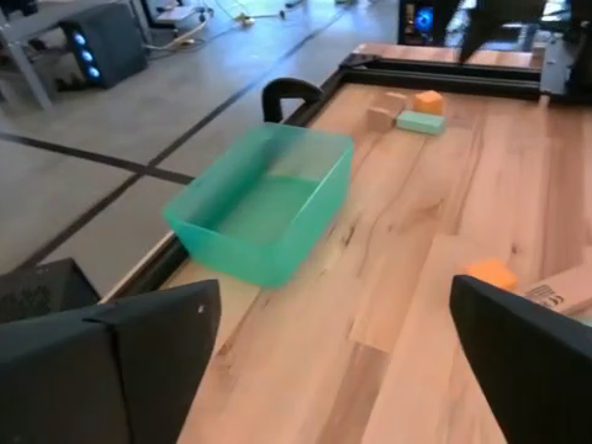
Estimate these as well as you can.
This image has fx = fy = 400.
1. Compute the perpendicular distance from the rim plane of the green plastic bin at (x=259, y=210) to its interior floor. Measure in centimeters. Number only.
6.5
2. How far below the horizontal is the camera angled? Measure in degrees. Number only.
42
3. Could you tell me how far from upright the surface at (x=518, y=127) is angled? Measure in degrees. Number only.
90
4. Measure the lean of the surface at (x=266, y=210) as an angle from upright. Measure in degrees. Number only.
89
